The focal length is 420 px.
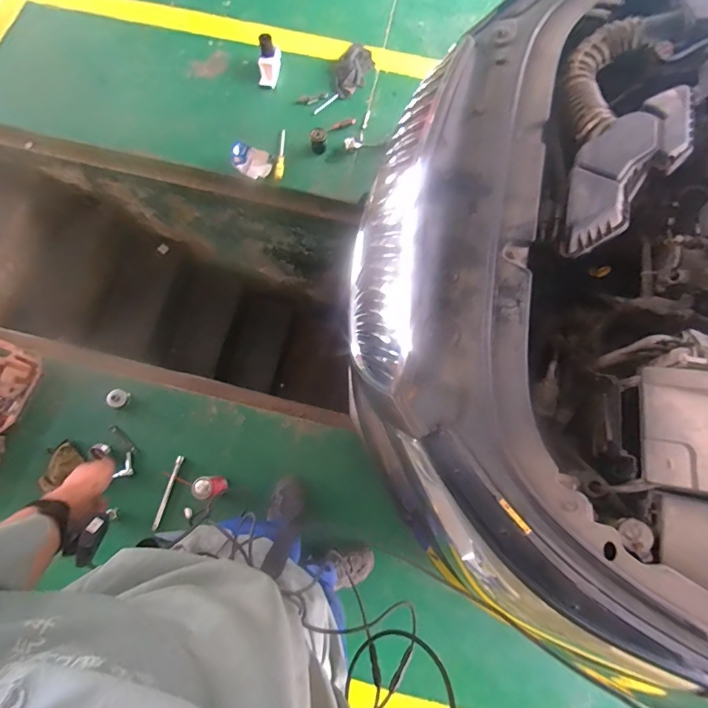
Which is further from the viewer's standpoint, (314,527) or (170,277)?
(170,277)

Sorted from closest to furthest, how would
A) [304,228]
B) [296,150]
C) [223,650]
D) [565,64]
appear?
[223,650] → [565,64] → [296,150] → [304,228]

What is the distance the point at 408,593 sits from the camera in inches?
50.69

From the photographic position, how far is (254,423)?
148.2cm

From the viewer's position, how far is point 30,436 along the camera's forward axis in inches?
55.09

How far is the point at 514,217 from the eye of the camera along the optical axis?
829 mm

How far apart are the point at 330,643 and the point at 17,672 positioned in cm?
49.7

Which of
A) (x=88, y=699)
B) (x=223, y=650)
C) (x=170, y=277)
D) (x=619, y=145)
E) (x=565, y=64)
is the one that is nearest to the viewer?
(x=88, y=699)

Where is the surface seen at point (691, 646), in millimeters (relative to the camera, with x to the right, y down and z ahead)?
(476, 413, 587)

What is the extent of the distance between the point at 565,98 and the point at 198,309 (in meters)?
1.96

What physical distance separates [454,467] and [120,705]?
2.038 ft

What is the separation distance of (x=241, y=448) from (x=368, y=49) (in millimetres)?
1736

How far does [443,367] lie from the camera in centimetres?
78.6

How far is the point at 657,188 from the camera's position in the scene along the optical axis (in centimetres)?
90.0

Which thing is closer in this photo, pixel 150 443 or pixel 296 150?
pixel 150 443

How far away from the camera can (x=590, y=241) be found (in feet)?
2.79

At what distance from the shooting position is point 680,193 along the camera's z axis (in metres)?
0.86

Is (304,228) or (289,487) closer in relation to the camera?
(289,487)

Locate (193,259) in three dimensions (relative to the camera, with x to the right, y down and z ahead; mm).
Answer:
(-882, -523, 2290)

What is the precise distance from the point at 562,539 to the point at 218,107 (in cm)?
205.8

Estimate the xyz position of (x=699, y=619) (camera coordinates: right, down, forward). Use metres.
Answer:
(0.495, 0.381, 0.597)

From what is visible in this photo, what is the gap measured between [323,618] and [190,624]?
0.25 metres

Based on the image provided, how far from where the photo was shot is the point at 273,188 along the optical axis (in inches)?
70.26
